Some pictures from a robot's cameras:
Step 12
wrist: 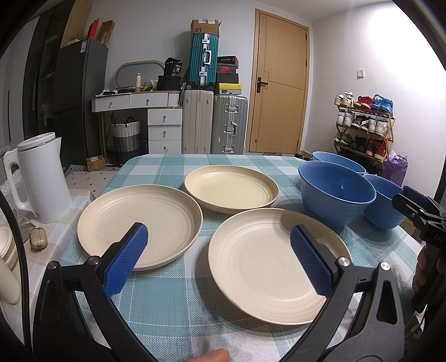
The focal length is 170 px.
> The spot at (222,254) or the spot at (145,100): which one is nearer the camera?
the spot at (222,254)
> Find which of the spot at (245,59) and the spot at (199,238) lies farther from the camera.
the spot at (245,59)
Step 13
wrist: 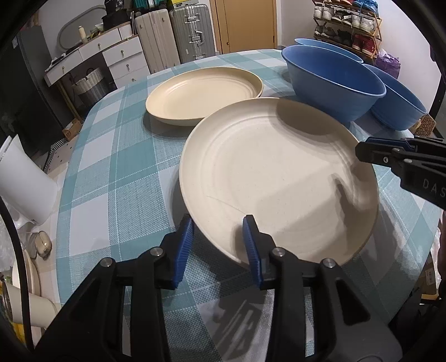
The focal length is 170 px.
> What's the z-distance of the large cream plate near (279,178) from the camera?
0.6 ft
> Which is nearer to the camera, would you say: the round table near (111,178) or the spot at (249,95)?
the round table near (111,178)
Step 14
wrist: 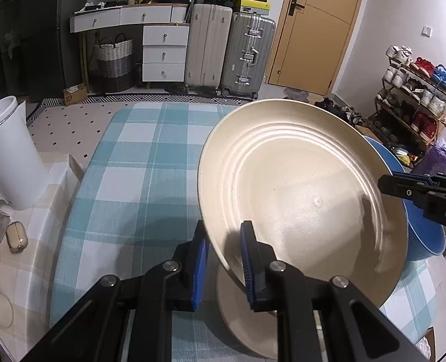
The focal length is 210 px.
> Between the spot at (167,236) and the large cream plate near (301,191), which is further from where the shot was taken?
the spot at (167,236)
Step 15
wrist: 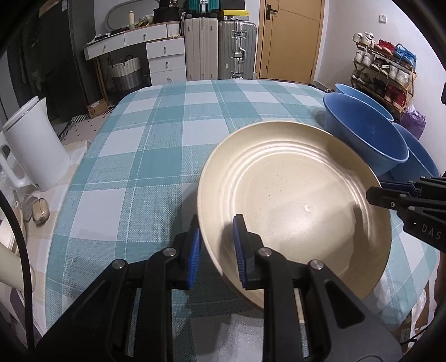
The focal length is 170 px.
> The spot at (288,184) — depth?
0.6 ft
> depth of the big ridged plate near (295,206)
0.6 ft
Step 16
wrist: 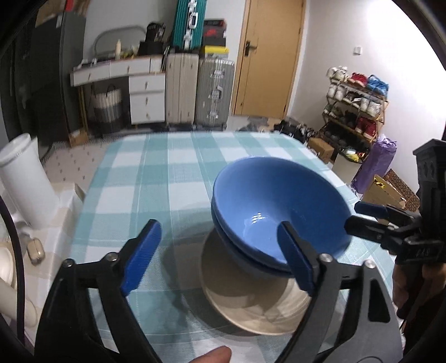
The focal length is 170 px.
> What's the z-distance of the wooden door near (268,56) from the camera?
7.3 ft
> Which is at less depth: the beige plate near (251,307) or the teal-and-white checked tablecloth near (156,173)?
the beige plate
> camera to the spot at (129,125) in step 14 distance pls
1.7 ft
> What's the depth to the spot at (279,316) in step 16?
0.6 ft
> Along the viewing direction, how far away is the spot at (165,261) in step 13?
0.2 ft
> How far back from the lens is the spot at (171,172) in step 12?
1.7 ft
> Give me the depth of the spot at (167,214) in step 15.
0.7 ft
